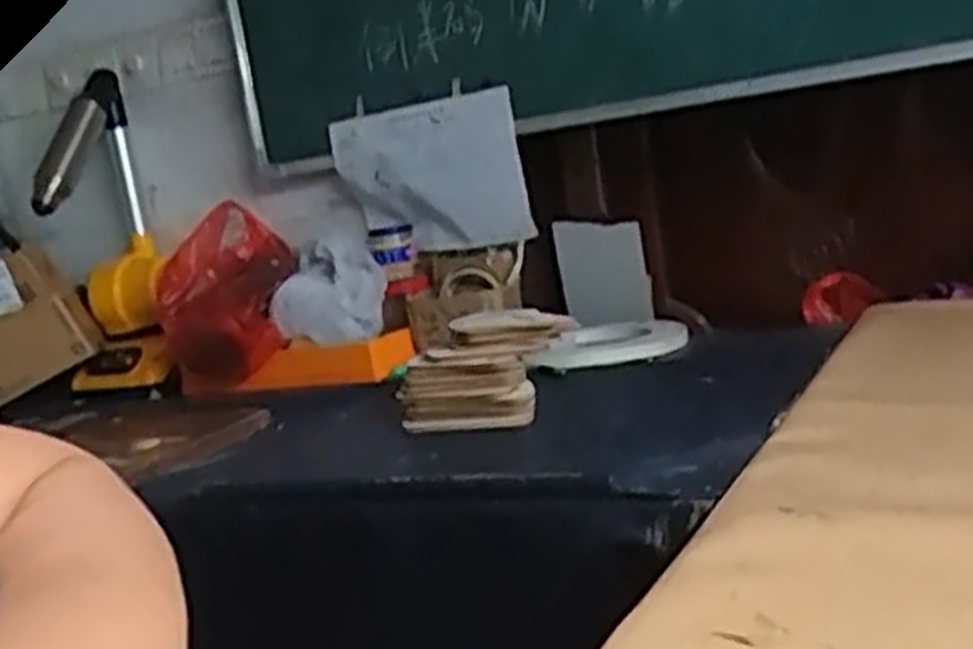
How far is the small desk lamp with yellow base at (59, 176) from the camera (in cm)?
162.0
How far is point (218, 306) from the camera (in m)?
1.459
